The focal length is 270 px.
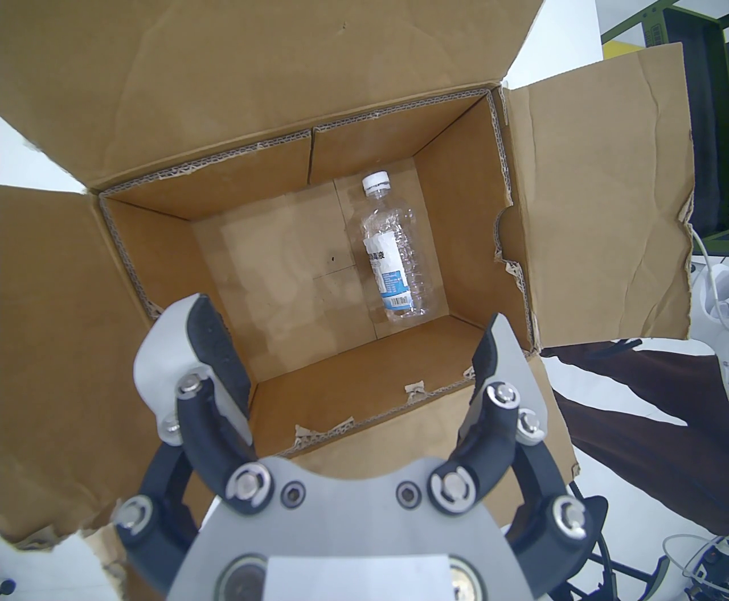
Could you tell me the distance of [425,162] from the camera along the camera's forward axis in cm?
32.8

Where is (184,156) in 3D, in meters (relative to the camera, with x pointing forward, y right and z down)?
(0.170, -0.110, -0.094)

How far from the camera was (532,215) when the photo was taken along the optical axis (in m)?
0.224

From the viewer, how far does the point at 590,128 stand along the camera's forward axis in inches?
7.50

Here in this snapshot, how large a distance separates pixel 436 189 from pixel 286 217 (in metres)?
0.185

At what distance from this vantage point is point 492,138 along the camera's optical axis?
0.217 meters

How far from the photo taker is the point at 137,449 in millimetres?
145

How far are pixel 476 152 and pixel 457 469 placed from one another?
0.264 m

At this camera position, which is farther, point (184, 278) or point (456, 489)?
point (184, 278)

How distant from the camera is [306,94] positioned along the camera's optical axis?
0.534ft

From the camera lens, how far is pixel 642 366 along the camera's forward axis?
710 mm

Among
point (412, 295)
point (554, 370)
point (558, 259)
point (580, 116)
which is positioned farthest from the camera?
point (554, 370)

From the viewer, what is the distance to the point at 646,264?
208mm

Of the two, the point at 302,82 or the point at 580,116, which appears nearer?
the point at 302,82

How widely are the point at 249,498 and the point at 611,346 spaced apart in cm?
111.7

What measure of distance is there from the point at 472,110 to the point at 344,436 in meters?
0.300

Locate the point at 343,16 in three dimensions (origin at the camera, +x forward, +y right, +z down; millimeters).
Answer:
(129, -6, -146)

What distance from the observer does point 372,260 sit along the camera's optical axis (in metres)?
0.331

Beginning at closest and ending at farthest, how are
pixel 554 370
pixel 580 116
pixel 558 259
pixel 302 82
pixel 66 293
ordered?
pixel 66 293, pixel 302 82, pixel 580 116, pixel 558 259, pixel 554 370

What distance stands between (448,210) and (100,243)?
12.52 inches

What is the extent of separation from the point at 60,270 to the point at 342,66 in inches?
7.53

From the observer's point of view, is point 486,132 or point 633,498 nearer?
point 486,132

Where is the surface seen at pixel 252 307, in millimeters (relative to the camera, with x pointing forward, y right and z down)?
(348, -132, 6)
